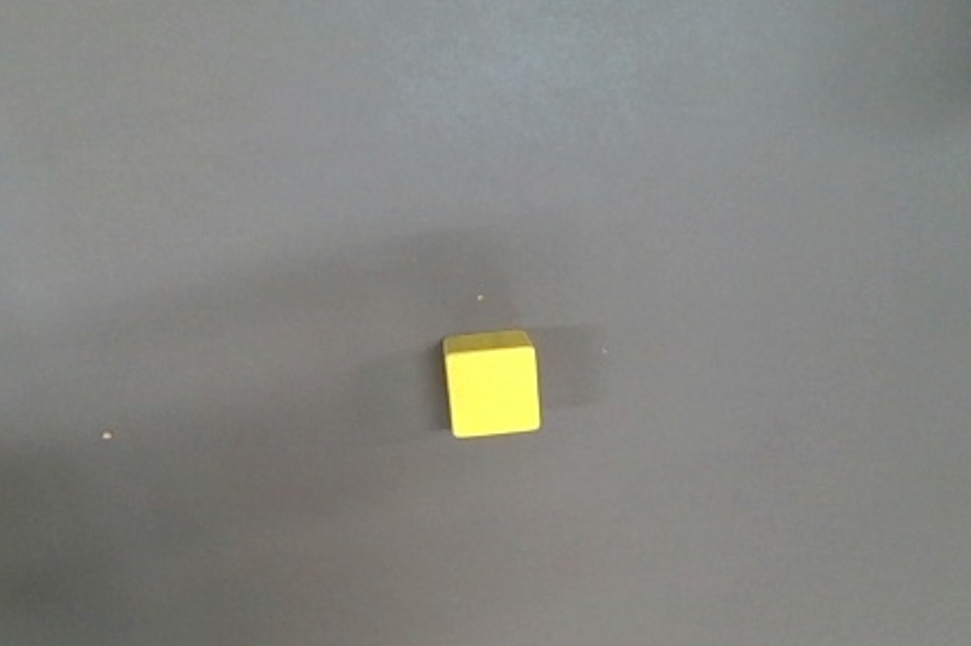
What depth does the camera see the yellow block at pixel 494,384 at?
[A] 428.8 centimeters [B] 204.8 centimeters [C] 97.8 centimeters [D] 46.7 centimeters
D

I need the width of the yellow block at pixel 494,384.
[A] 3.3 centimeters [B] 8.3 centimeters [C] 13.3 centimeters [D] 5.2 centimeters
D

